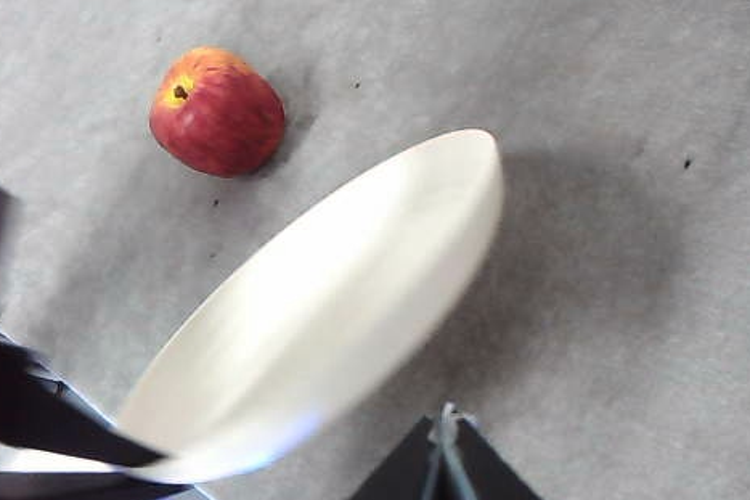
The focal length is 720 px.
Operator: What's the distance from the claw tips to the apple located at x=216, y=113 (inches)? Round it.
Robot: 13 inches
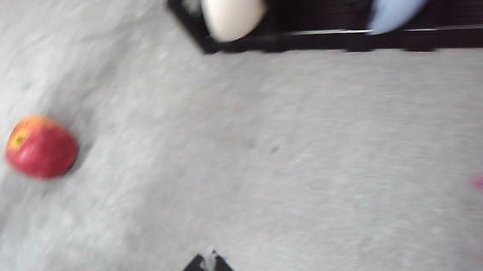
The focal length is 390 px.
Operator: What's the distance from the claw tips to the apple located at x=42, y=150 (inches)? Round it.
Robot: 14 inches
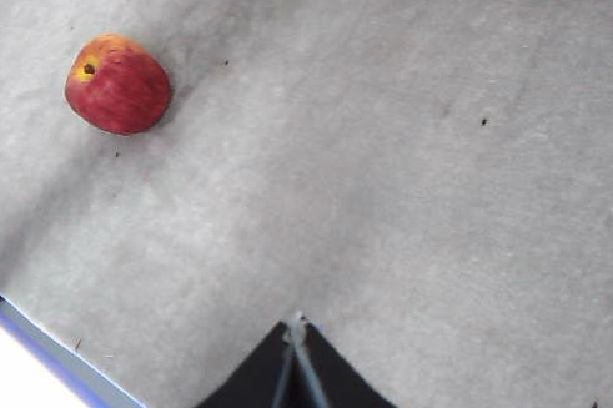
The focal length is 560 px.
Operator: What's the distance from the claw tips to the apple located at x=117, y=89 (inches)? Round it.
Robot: 13 inches
